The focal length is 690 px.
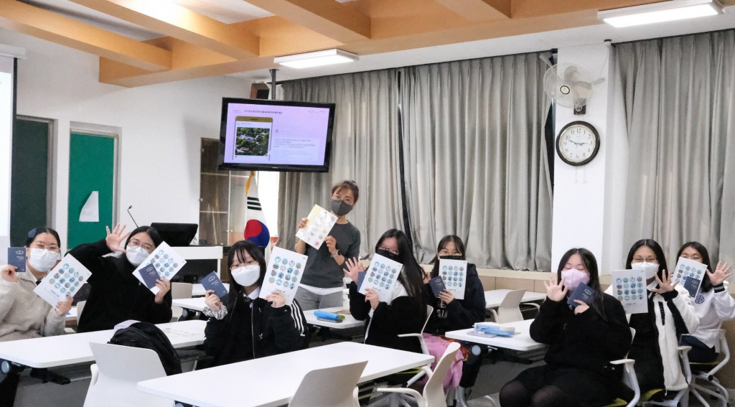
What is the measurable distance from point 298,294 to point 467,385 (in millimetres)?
1602

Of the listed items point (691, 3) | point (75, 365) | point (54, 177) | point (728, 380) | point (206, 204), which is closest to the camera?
point (75, 365)

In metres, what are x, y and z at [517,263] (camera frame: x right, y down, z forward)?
(1.45, 0.59, 6.73)

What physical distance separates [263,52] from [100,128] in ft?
7.16

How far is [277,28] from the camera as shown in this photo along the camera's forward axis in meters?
6.04

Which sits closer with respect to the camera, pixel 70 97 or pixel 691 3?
pixel 691 3

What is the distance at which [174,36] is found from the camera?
5.65 meters

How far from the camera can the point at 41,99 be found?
21.5 feet

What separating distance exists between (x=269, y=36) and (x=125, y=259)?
2.79 metres

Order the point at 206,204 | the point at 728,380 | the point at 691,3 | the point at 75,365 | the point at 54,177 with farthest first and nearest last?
the point at 206,204, the point at 54,177, the point at 728,380, the point at 691,3, the point at 75,365

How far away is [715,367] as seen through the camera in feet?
15.7

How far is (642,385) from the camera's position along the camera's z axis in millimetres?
4043

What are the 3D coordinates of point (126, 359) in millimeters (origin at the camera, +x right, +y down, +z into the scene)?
(-962, 622, 2770)

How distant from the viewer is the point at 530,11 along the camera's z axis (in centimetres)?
472

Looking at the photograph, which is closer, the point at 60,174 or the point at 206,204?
the point at 60,174

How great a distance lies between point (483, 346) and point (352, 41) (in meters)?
2.77

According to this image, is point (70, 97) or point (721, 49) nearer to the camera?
point (721, 49)

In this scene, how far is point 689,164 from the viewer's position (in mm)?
5938

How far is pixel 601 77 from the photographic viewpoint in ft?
20.1

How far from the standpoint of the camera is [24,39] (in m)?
6.41

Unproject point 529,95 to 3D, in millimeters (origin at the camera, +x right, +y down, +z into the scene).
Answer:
(1579, -1057, 6762)

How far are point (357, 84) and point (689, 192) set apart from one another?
12.0 feet

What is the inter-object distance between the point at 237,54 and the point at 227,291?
3078 millimetres
